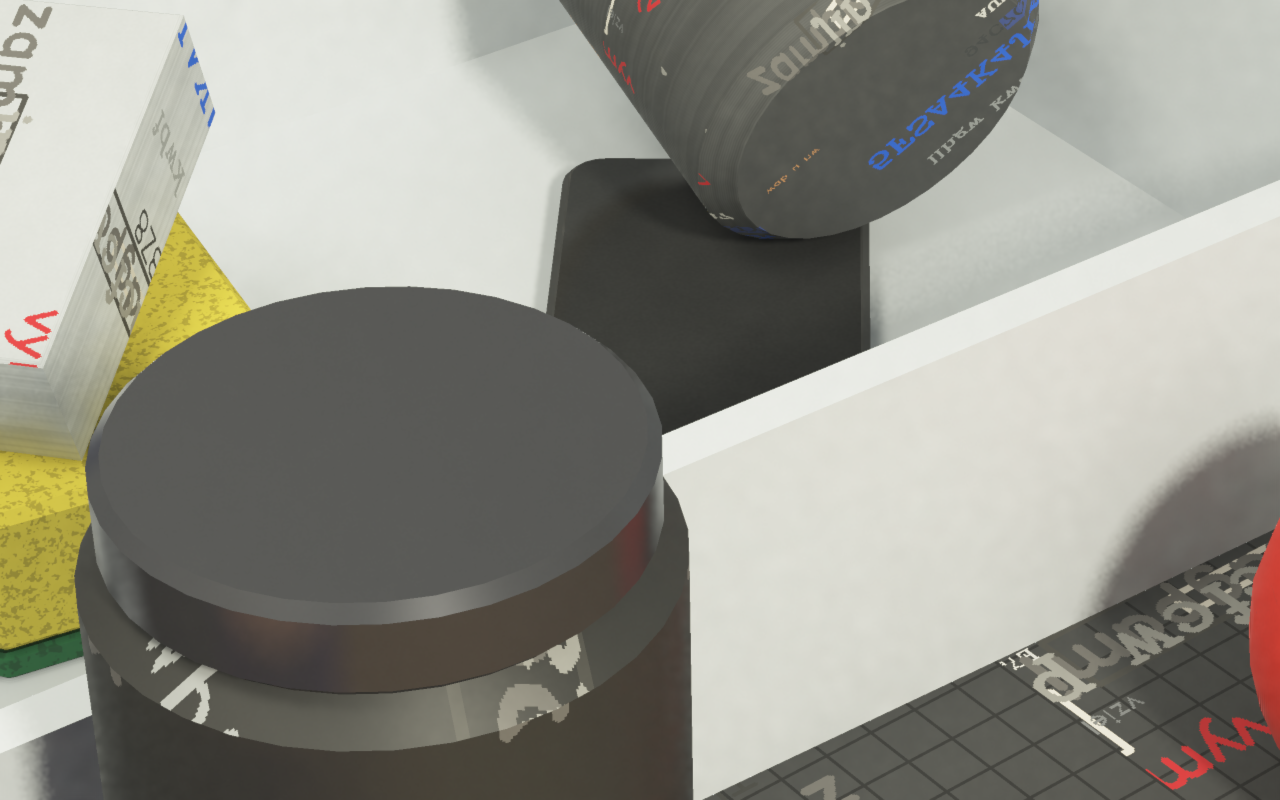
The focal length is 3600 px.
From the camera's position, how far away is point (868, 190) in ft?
2.521

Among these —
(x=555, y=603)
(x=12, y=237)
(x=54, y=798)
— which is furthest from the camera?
(x=12, y=237)

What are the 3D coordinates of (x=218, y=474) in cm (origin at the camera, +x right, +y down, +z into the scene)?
(-5.6, 1.0, 48.1)

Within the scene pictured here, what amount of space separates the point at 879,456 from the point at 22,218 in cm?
16.6

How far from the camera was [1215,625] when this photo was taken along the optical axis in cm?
68.5

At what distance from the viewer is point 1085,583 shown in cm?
68.3

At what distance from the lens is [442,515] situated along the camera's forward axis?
472 mm

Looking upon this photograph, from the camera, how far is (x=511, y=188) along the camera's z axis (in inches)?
32.17

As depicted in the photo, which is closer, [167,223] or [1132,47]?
[167,223]

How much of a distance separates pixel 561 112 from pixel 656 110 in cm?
9.8

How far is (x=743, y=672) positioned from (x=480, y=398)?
6.15 inches

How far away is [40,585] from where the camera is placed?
66.6cm

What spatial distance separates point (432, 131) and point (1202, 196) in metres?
0.179

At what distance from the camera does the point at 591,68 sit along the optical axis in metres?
0.862

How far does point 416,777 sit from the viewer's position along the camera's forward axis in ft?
1.533

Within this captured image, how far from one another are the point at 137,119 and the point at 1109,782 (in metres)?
0.219

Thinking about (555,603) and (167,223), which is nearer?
(555,603)

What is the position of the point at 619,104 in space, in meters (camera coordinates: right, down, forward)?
(-0.005, -0.070, 0.848)

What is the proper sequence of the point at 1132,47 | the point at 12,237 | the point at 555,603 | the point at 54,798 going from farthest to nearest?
the point at 1132,47
the point at 12,237
the point at 54,798
the point at 555,603

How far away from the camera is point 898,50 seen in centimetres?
73.4

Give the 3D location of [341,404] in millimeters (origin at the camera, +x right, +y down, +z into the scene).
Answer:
(-41, 1, 494)

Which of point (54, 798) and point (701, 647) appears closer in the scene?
point (54, 798)

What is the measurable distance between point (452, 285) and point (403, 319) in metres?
0.274
